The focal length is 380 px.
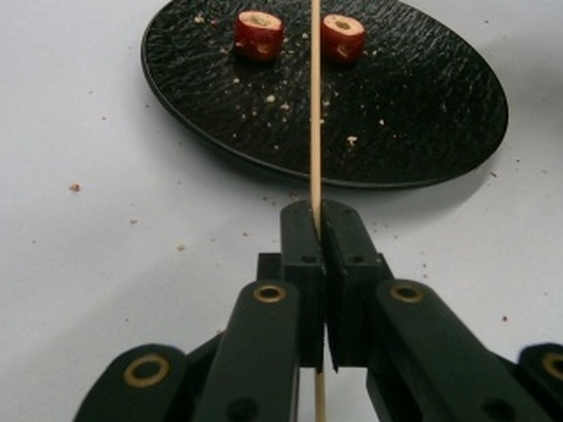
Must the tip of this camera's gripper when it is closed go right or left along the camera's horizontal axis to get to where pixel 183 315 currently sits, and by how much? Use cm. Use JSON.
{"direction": "left", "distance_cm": 4.3}

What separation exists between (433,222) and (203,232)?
0.108m

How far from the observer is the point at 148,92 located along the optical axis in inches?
8.37

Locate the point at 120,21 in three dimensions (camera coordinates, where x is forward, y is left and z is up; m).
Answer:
(0.254, 0.108, 0.127)

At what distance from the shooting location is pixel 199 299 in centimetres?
14.2

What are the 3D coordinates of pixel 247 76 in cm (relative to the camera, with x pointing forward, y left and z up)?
(21.7, 2.0, 7.7)

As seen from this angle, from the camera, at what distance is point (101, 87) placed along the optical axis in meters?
0.210

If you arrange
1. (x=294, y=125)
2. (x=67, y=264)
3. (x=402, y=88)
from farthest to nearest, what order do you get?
(x=402, y=88)
(x=294, y=125)
(x=67, y=264)

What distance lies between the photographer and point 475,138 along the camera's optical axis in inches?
7.76

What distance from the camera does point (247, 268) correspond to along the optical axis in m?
0.153

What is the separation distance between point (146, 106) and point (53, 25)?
103 mm

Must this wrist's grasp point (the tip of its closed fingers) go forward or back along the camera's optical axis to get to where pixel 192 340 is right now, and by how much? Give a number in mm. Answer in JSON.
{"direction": "forward", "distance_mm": 19}

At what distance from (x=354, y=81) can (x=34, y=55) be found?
18.9 centimetres

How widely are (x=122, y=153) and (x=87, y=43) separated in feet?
0.336

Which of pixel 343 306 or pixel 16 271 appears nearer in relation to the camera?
pixel 343 306

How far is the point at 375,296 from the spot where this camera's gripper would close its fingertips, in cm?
4.7

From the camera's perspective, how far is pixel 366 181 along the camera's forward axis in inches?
6.29

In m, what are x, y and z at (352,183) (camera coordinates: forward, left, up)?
(0.158, -0.029, 0.011)

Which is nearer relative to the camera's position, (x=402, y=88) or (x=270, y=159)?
(x=270, y=159)

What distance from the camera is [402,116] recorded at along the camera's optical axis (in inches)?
8.42

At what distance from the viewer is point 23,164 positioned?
0.169 metres

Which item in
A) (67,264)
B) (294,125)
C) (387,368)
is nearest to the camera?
(387,368)

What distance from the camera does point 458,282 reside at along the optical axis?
16.3 centimetres

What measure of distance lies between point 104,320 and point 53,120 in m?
0.114

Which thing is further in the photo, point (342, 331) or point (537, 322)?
point (537, 322)

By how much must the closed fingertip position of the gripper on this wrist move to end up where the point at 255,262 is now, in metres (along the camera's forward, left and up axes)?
(0.042, 0.019, -0.014)
